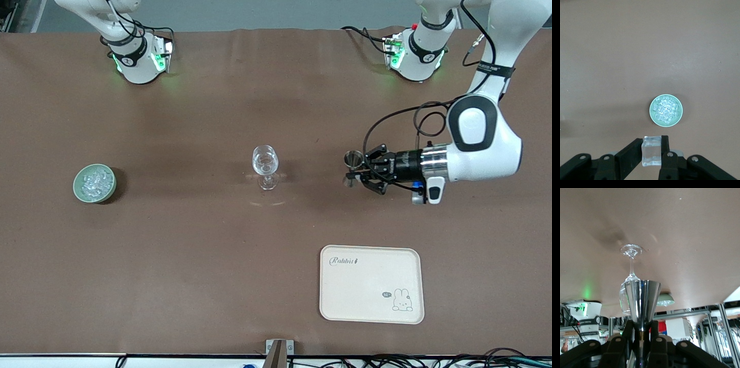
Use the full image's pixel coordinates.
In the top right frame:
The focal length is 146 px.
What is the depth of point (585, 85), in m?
0.63
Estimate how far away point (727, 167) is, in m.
0.66
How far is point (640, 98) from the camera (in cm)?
63.7
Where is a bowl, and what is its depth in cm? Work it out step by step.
Position in the image: (652, 113)
Endpoints: (649, 110), (682, 110)
Apparent size = 682 - 649 = 33 px
Real size ~ 13.6 cm
Distance = focal length * real size / apparent size = 146 * 13.6 / 33 = 60.2 cm
